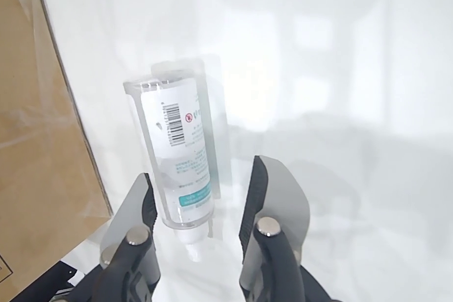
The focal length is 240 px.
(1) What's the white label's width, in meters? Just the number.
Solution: 0.032
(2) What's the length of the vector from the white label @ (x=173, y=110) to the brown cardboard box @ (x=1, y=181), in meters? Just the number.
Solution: 0.144
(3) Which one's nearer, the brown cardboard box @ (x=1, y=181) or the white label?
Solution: white label
